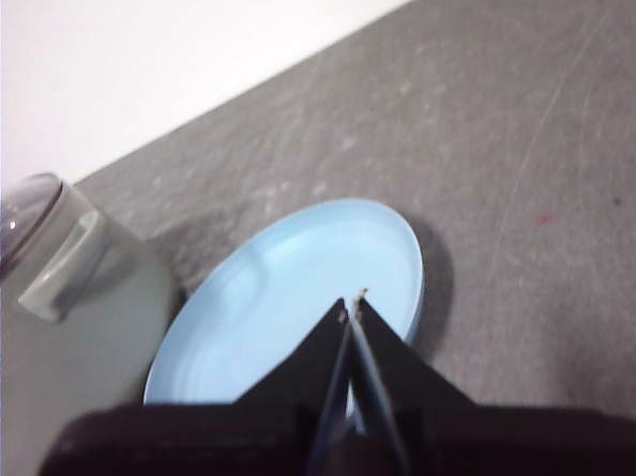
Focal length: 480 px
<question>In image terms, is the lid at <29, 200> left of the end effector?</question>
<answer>Yes</answer>
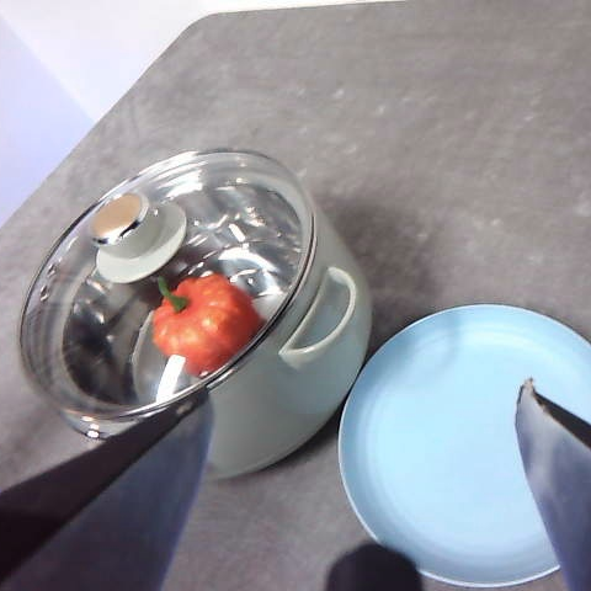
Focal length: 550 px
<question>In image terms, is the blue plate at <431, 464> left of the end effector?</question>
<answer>No</answer>
